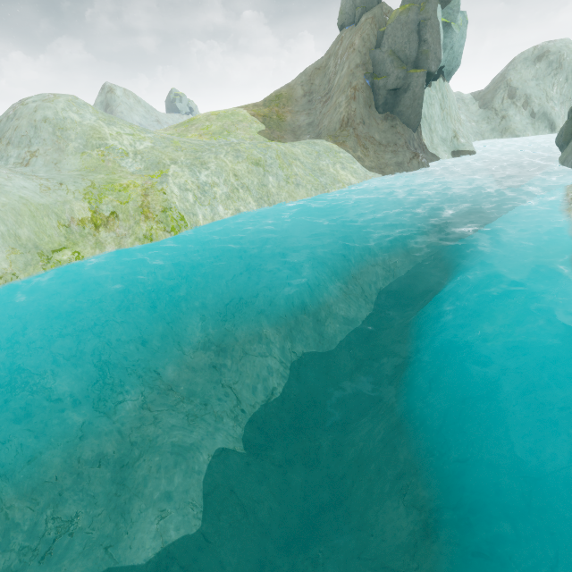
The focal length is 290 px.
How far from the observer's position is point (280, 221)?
19.8 m

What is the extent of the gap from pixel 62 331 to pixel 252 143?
18151 mm

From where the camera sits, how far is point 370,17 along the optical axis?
29609mm

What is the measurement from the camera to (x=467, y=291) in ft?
38.9

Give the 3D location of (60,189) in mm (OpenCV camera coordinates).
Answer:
(-11861, -5097, 15031)

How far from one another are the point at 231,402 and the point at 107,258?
9540 millimetres

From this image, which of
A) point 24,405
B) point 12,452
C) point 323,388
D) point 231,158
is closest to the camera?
point 12,452

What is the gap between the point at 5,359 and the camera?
10.5 metres

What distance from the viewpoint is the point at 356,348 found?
1593 cm

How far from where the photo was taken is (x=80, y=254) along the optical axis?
14.2m

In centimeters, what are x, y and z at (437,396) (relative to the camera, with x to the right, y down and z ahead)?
(483, 352, 912)

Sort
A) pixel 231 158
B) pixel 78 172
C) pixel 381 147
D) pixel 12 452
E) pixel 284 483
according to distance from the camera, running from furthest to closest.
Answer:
1. pixel 381 147
2. pixel 231 158
3. pixel 78 172
4. pixel 284 483
5. pixel 12 452

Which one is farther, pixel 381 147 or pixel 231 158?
pixel 381 147

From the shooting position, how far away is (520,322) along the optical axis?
353 inches

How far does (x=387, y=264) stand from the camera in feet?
70.1

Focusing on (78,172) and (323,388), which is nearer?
(323,388)

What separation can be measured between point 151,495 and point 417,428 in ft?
29.7

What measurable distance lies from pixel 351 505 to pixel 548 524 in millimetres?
6751

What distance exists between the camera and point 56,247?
13906 millimetres

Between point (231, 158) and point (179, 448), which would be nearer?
point (179, 448)

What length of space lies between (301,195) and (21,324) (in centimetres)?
1751

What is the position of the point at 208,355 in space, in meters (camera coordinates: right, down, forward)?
(-3.80, 3.41, 14.06)

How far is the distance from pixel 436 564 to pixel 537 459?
3413 millimetres
